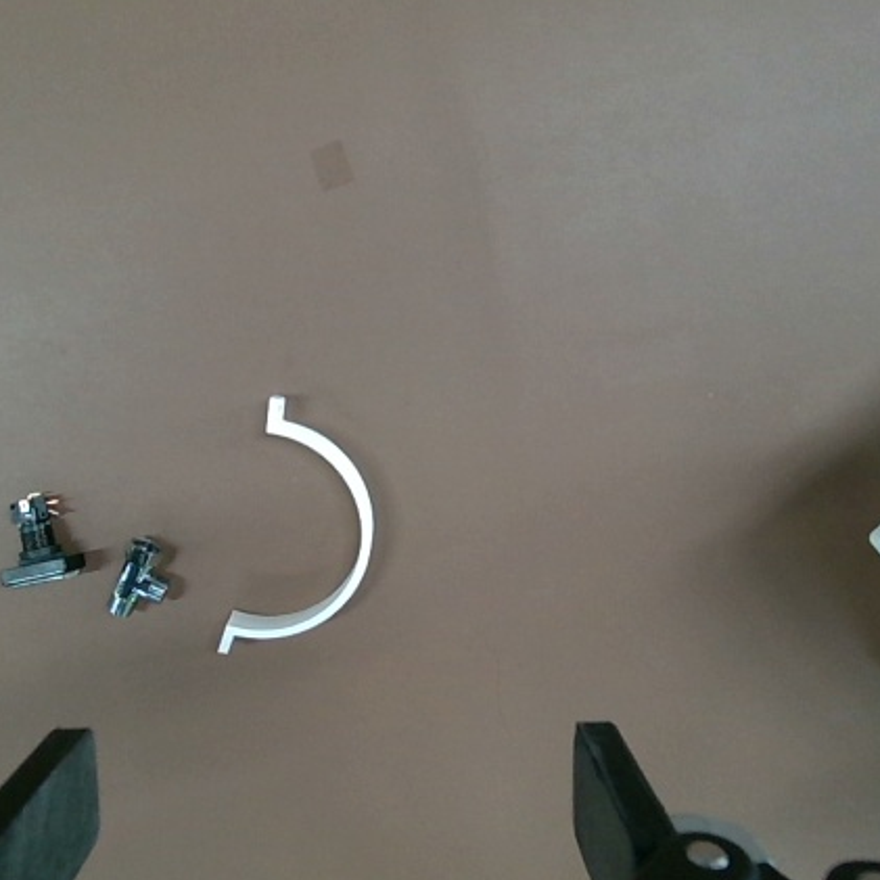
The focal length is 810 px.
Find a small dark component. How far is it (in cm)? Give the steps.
Location: (42, 563)
Edge pixels: (42, 494), (42, 582)
Size in pixels = 582 - 494 = 88 px
Actual size ≈ 6.4 cm
Distance from the camera = focal length × actual size / size in pixels = 810 × 6.4 / 88 = 58.9 cm
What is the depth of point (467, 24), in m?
0.548
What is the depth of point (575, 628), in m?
0.607
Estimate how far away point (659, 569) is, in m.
0.599
